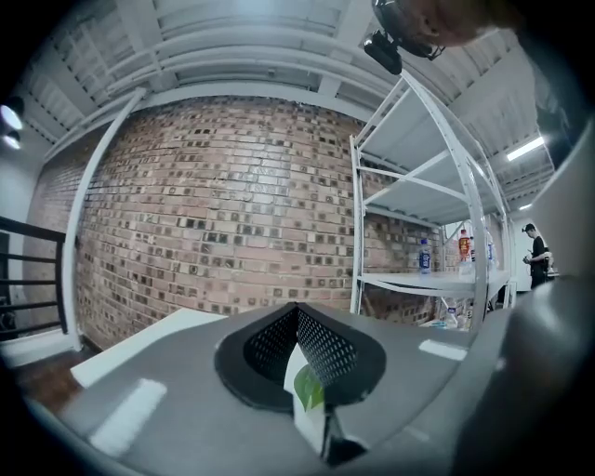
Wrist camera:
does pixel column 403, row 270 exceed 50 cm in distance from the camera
yes

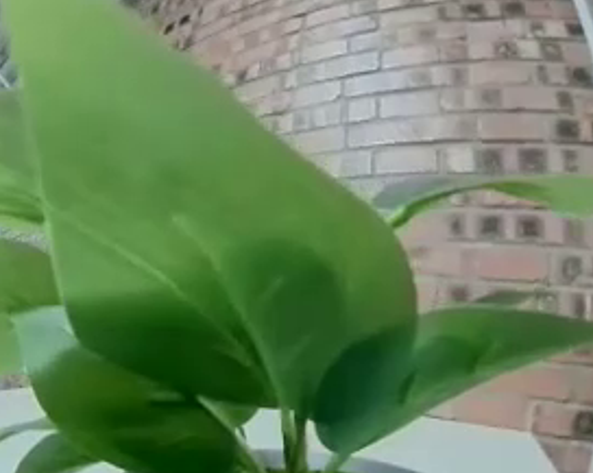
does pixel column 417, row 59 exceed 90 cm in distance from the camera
no

